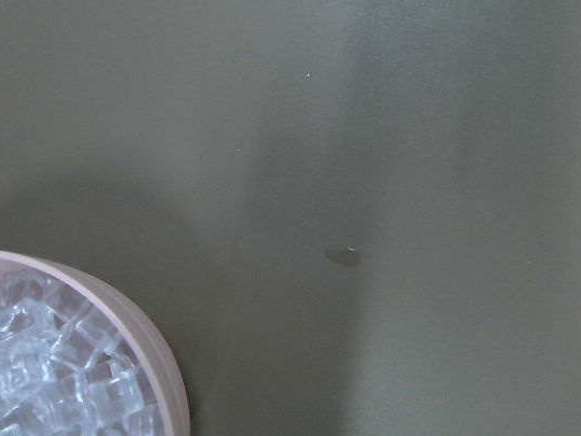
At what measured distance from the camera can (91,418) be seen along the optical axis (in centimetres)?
27.2

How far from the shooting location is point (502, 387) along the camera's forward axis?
0.294 m

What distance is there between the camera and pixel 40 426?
0.270m

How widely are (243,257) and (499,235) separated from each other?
6.19 inches

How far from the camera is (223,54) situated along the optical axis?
0.323 m

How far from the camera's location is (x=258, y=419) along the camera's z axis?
12.38 inches

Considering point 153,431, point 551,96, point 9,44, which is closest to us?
point 153,431

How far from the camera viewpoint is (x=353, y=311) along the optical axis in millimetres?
308

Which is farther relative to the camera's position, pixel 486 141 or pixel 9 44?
pixel 9 44

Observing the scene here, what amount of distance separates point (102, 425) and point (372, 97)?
246 millimetres

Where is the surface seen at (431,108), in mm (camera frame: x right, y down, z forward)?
(86, -67, 303)

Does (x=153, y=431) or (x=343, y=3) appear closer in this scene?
(x=153, y=431)

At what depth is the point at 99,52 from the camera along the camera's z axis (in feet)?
1.102

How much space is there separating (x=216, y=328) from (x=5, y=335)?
0.119m

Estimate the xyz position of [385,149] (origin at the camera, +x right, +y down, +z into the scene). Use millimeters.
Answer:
(59, -43, 307)

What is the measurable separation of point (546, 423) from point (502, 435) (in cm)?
2.6

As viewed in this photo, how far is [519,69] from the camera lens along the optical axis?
0.296 metres

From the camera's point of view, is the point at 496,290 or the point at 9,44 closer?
the point at 496,290

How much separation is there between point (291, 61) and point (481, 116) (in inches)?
4.82

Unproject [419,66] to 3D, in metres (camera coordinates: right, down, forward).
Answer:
(0.079, -0.093, 0.305)

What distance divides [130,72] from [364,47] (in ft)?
0.506

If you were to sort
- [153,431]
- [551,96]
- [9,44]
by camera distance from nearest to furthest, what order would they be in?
[153,431] → [551,96] → [9,44]

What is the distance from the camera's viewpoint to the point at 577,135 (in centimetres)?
29.0
